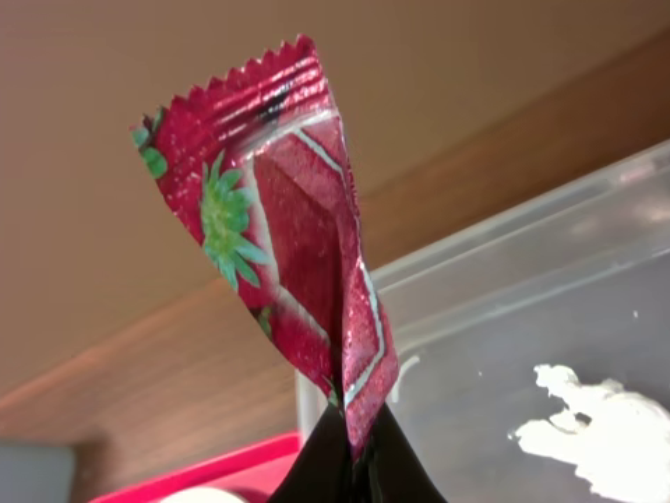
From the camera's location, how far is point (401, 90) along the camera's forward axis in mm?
382

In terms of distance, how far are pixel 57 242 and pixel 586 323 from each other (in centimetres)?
45.9

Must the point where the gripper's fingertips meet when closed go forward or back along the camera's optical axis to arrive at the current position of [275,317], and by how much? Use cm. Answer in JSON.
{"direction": "back", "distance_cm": 1.8}

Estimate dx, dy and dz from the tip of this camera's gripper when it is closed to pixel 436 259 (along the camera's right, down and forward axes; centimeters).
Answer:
(5.8, -3.0, 18.0)

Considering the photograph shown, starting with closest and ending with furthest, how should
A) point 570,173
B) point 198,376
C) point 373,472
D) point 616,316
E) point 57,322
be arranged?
point 373,472
point 616,316
point 570,173
point 198,376
point 57,322

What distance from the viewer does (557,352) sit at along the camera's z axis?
11.74 inches

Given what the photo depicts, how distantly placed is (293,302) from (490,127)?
1.329 feet

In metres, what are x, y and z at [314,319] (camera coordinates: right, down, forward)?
(-0.003, 0.011, 0.075)

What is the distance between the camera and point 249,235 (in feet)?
0.25

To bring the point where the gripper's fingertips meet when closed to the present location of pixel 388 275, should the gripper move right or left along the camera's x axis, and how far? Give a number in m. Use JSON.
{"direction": "right", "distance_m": 0.029}

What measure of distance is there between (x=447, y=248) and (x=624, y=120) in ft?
0.72

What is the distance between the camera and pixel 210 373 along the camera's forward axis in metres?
0.45

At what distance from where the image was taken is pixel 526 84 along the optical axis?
40.1 cm

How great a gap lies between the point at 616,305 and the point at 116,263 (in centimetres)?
45.1

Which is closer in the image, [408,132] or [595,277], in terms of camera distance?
[595,277]

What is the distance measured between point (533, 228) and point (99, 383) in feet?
1.61

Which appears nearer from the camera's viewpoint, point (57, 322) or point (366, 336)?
point (366, 336)

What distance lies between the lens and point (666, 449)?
0.714ft

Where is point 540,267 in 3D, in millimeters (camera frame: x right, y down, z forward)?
(142, 11, 304)

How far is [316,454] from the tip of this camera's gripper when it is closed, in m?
0.03

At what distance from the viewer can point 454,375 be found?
0.33 m

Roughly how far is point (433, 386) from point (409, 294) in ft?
0.26

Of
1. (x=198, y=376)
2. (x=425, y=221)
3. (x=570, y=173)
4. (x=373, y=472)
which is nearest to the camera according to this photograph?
(x=373, y=472)

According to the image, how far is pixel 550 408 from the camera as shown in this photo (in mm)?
283

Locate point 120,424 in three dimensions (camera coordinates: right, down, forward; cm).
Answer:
(-21.9, 17.7, 47.4)

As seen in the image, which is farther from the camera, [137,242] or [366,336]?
[137,242]

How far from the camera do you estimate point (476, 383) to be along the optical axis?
31.6 centimetres
